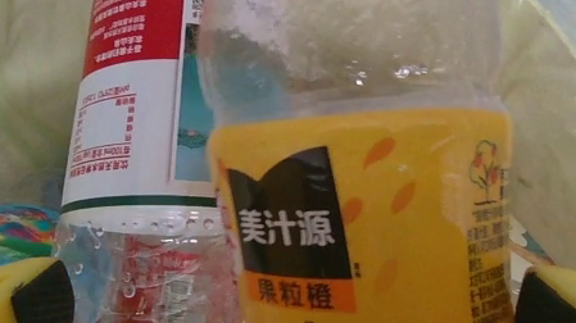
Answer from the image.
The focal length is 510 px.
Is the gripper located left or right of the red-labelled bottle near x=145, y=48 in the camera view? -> right
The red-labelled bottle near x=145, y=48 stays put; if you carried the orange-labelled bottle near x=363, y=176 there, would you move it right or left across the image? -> left
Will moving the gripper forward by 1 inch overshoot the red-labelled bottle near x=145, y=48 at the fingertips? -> Nope
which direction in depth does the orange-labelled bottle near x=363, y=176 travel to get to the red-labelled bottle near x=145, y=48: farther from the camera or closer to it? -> farther
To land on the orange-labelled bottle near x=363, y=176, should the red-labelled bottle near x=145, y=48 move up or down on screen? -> down
